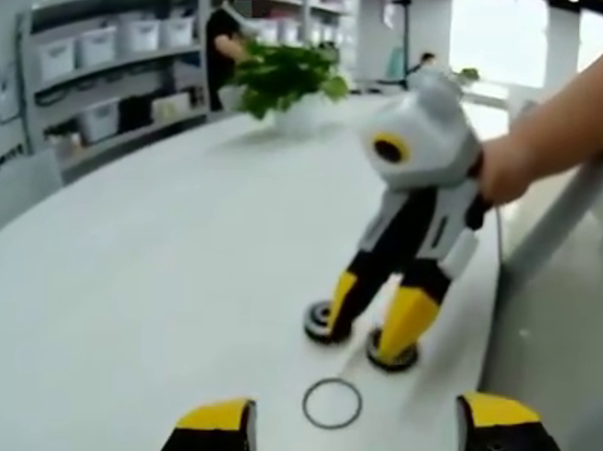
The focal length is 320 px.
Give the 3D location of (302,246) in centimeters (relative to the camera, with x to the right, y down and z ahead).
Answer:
(0.2, 2.6, 39.8)

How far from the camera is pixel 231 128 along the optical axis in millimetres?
1165

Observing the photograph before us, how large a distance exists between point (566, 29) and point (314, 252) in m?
5.625

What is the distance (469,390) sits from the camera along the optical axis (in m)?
0.196

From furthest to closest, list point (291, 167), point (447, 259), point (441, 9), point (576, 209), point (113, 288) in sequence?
point (441, 9) → point (291, 167) → point (113, 288) → point (576, 209) → point (447, 259)

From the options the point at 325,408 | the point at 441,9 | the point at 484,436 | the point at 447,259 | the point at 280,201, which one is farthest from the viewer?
the point at 441,9

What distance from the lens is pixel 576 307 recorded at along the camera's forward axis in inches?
7.60

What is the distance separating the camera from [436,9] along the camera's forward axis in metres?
3.932

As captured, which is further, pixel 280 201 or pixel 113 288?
pixel 280 201

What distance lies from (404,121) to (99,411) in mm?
337

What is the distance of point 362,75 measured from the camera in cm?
473.7

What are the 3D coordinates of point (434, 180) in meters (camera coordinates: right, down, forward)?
(0.092, -0.033, 0.209)

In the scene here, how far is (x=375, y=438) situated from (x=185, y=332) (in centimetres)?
20.1

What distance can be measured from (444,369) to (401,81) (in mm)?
2111

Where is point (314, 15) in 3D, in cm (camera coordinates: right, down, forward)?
(5.7, -255.5, 325.4)

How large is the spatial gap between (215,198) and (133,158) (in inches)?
25.56

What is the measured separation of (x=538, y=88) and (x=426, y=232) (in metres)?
5.333

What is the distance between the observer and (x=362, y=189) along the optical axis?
0.541 meters

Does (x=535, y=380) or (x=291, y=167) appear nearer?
(x=535, y=380)

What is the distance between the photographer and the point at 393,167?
0.218m

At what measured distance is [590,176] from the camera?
0.223m

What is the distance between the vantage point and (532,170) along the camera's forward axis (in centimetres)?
22.3

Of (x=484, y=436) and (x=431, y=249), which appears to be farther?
(x=431, y=249)
